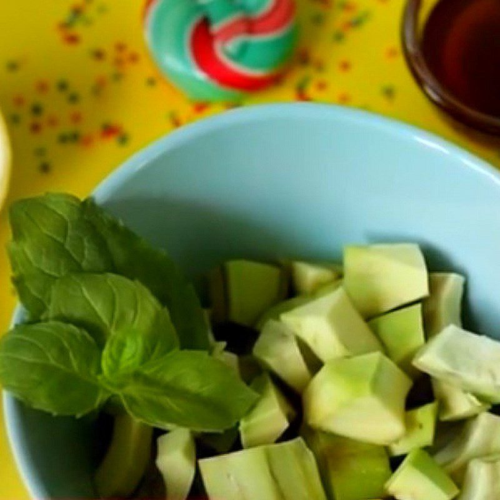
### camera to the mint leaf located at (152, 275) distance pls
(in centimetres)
38.1 cm

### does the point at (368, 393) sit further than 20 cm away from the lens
Yes

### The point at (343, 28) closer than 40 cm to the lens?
No

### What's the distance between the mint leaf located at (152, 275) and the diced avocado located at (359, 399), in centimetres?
5.3 cm

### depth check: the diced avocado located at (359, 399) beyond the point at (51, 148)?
No

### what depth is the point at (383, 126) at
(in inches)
15.6 in

